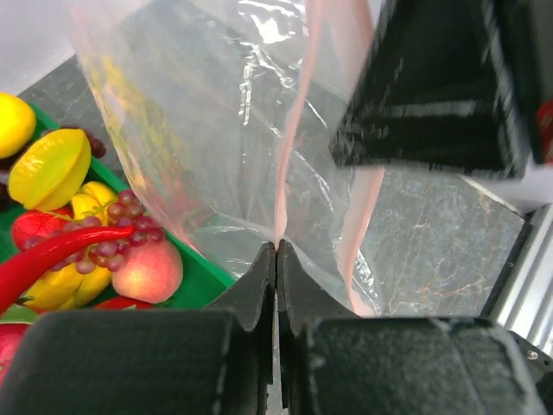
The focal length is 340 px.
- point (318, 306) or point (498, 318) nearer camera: point (318, 306)
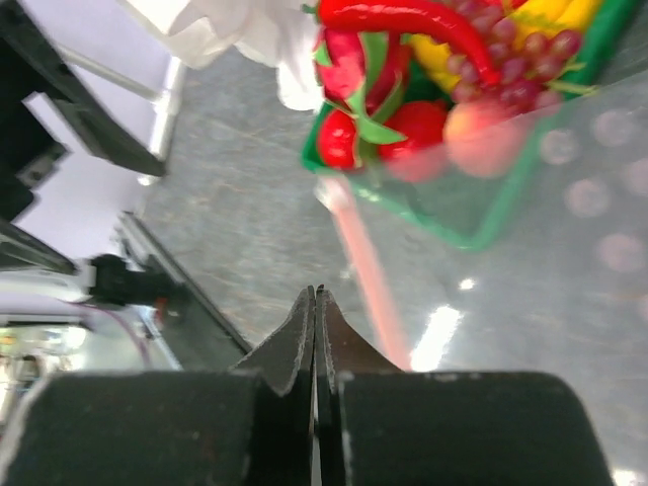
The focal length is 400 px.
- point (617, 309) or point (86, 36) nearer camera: point (617, 309)
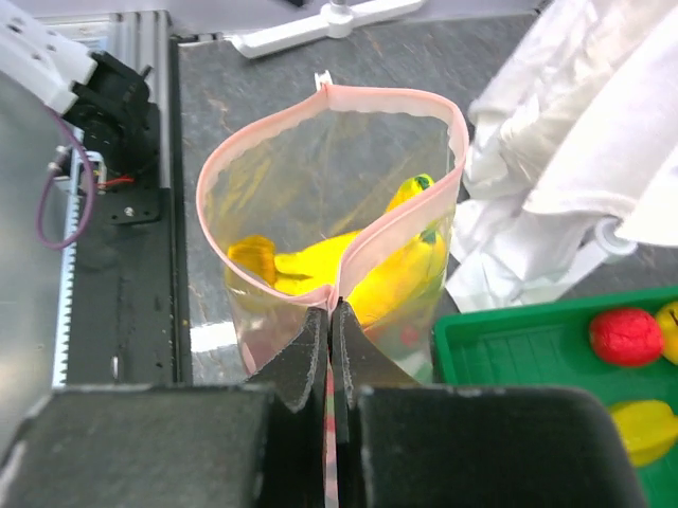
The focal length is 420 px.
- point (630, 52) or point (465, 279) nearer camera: point (630, 52)
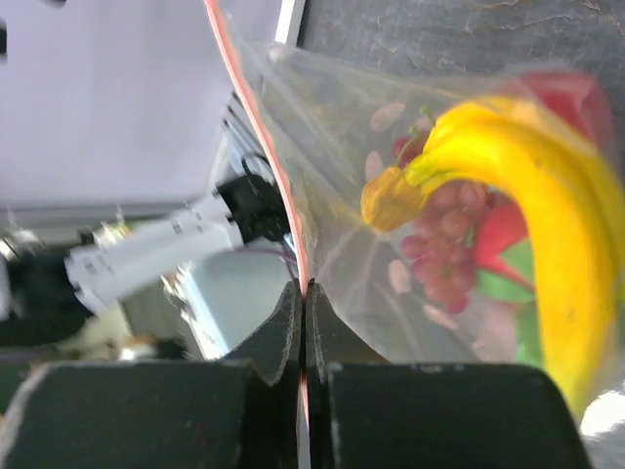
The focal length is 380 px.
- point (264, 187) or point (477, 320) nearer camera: point (477, 320)
